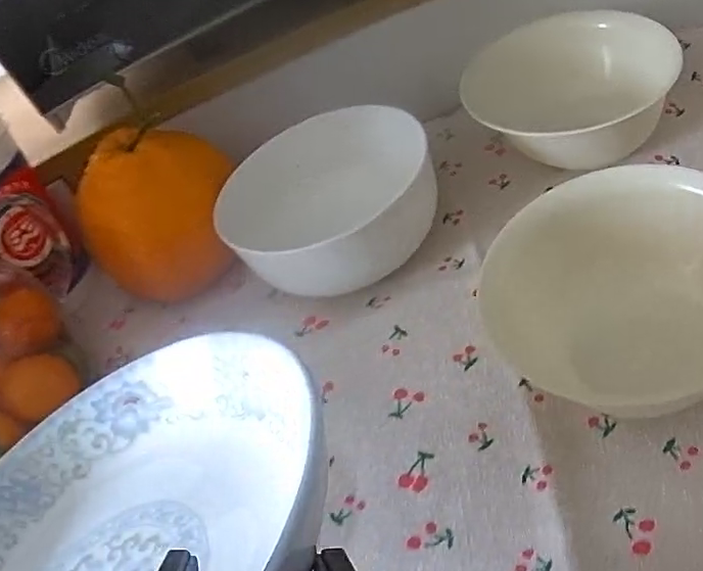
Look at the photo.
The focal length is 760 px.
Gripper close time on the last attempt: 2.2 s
what depth is the white bowl located at (327, 201) at
Looks like 403 millimetres.
The point at (684, 402) is less than 90 millimetres from camera, true?
No.
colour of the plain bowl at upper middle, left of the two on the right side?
white
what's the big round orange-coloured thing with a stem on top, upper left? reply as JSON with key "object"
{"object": "citrus fruit"}
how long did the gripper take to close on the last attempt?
The gripper took 2.2 s to close.
need distance the point at (622, 159) to the white bowl located at (327, 201)
Around 155 millimetres.
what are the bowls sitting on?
a cherry-print tablecloth
